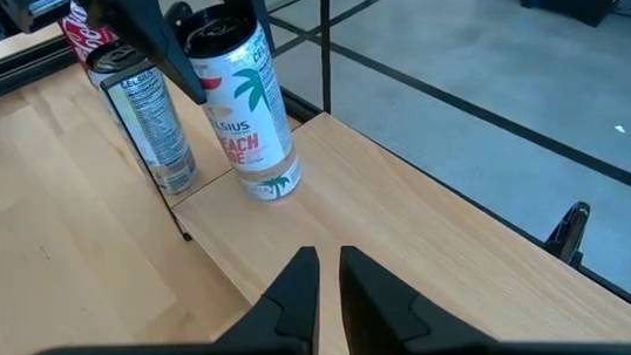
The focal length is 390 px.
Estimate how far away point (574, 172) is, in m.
1.448
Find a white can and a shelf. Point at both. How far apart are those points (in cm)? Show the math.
White can: pixel (251, 102), depth ≈ 25.0 cm
Shelf: pixel (413, 223), depth ≈ 32.4 cm
Difference across the image ≈ 15.2 cm
Depth difference = 32.4 - 25.0 = 7.4 cm
Total distance = √(difference across the image² + depth difference²) = √(15.2² + 7.4²) = 16.9 cm
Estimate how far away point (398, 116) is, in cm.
175.7
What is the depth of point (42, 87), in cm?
59.3
